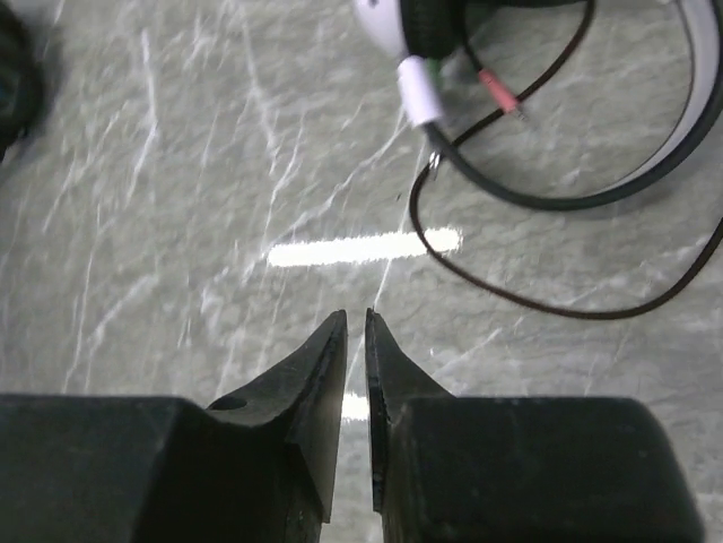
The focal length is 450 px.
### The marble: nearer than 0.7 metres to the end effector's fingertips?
yes

